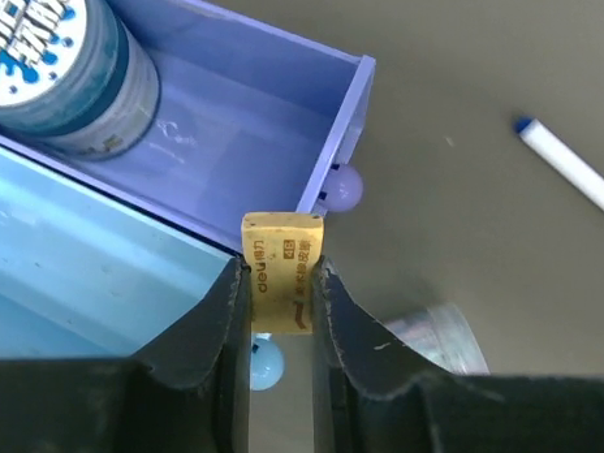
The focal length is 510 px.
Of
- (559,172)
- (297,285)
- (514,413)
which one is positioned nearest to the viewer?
(514,413)

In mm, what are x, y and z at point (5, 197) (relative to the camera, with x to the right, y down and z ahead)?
(-145, -14, 241)

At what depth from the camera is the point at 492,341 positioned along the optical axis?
0.744 ft

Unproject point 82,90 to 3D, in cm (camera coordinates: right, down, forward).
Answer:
(-7.7, -4.8, 17.3)

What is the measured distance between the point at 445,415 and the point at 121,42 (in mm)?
191

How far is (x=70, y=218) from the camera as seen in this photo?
242 mm

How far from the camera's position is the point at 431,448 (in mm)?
31

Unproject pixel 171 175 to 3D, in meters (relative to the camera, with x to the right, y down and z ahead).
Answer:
(-0.062, -0.024, 0.238)

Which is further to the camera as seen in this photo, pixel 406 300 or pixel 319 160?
pixel 406 300

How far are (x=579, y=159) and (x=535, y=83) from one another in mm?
39

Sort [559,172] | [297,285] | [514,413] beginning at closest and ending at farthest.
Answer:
[514,413]
[297,285]
[559,172]

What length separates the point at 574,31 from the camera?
0.230 m

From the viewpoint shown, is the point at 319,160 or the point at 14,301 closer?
the point at 319,160

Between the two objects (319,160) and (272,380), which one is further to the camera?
(272,380)

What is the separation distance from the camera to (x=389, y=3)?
238mm

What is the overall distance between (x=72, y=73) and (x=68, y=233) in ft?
0.326

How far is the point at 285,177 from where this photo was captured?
0.234 metres

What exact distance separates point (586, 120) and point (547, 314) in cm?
8.7

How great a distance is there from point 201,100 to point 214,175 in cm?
3.6

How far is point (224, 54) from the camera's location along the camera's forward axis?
206mm

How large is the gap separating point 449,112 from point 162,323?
0.539 ft

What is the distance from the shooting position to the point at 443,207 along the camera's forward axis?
23.1cm

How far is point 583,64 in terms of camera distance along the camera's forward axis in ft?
0.751
